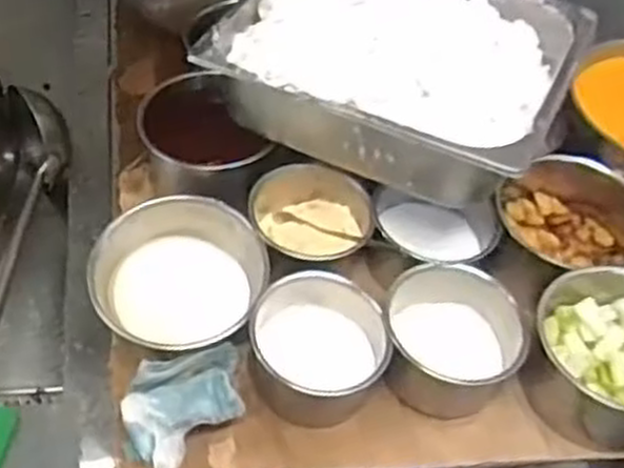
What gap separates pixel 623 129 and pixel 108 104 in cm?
58.6

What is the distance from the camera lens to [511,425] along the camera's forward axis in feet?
2.61

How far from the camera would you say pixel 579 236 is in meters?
0.90

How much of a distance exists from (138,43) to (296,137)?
0.40 meters

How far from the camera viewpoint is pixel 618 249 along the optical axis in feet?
2.92

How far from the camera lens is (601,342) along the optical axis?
80.9 cm

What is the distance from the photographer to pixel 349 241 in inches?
32.09

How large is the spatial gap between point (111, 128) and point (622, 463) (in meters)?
0.64

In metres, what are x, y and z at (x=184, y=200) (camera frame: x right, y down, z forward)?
(-0.130, -0.034, 0.818)

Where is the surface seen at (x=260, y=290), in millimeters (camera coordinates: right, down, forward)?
(-52, 52, 779)

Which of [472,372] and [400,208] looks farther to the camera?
[400,208]

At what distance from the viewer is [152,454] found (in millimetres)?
720

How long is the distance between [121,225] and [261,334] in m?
0.18

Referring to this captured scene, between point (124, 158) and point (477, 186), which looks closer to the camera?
point (477, 186)

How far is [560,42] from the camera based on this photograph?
0.85 metres

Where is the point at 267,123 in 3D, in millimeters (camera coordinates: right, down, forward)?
(-48, -114, 835)

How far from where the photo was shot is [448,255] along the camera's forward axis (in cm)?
88.7

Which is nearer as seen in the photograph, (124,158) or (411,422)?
(411,422)

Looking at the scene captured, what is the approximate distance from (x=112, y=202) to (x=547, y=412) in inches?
18.77

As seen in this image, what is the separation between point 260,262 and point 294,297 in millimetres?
51

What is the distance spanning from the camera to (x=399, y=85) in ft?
2.51
